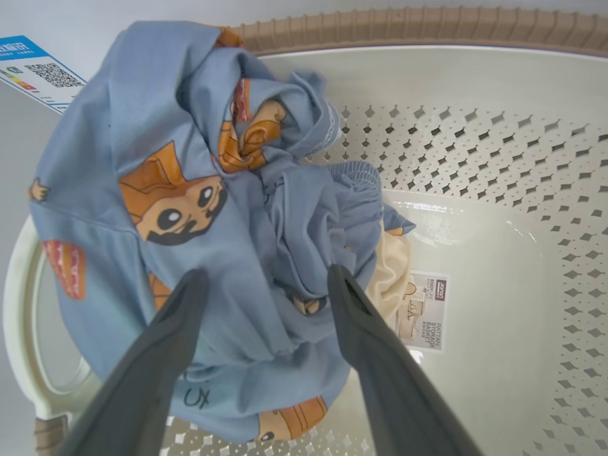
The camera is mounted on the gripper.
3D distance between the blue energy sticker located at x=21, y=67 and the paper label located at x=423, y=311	29.2 cm
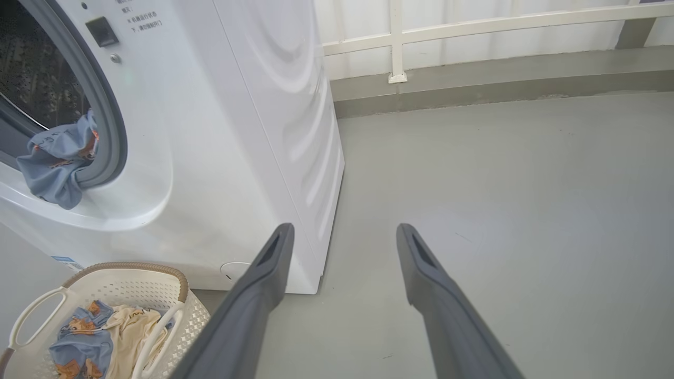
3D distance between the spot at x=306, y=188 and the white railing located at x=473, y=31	81.8 cm
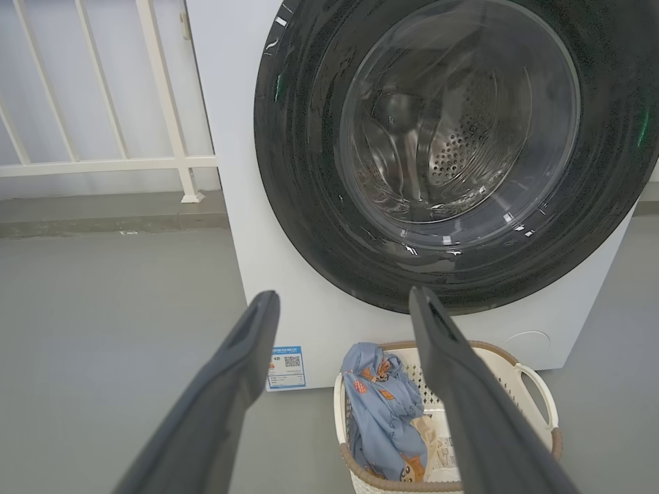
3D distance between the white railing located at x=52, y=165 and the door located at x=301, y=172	110.2 cm
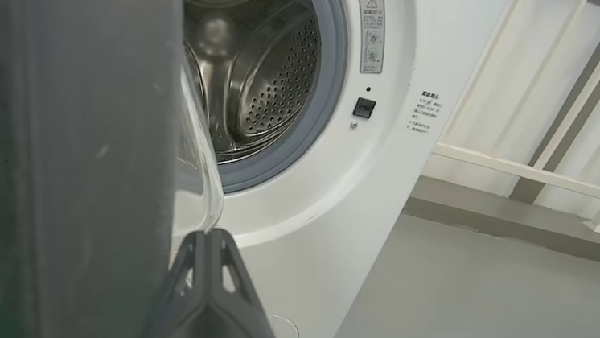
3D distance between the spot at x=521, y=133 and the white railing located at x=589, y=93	21.3 cm
